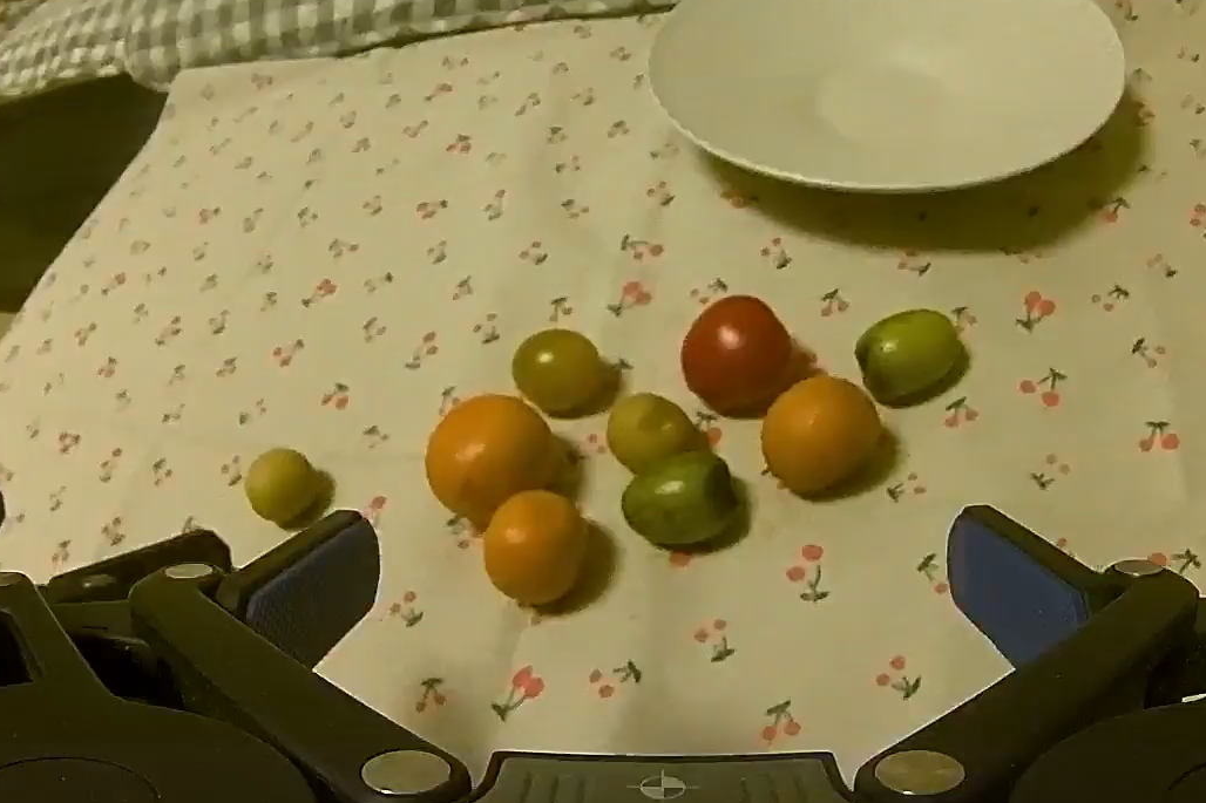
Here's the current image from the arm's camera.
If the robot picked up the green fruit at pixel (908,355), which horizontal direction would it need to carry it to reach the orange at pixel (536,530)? left
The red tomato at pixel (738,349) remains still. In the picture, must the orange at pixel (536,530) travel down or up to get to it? up
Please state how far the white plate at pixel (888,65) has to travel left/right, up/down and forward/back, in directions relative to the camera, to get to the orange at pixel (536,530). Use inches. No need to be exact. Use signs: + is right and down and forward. (-6, 7, -7)
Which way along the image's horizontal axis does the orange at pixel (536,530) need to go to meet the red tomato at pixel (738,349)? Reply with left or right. right
